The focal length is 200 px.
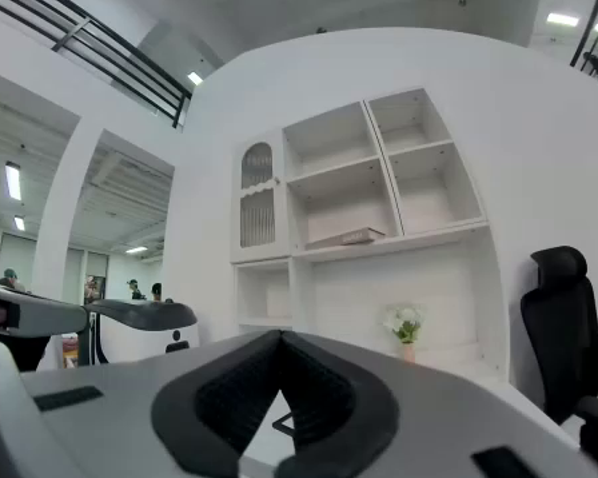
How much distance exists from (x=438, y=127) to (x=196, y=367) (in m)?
1.018

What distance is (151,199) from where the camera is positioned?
8.807 ft

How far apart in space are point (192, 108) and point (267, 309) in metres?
2.424

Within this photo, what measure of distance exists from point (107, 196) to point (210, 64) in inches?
133.66

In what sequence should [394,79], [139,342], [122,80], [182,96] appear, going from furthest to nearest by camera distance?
[182,96]
[122,80]
[394,79]
[139,342]

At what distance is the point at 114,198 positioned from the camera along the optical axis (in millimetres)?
2420

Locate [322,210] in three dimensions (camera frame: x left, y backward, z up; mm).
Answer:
(-119, -1017, 146)

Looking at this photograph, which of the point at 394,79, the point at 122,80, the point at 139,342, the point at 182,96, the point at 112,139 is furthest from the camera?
the point at 182,96

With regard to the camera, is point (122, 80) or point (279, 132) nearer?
point (279, 132)

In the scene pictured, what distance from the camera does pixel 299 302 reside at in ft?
2.507

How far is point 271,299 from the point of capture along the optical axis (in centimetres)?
103.4

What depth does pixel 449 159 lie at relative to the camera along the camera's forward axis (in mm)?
691

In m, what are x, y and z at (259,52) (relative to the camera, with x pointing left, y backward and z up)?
(0.397, -1.698, 2.032)

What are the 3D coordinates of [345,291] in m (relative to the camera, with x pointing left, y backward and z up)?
(-0.213, -0.907, -0.242)

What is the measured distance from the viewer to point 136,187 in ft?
7.504

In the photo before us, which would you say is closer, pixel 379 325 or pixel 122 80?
pixel 379 325

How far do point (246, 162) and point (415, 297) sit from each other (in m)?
1.011

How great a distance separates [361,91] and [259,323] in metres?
1.392

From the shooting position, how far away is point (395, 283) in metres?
0.824

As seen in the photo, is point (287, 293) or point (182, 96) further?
point (182, 96)

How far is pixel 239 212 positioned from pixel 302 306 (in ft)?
1.641

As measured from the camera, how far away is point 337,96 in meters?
1.118

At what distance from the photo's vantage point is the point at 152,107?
6.005ft
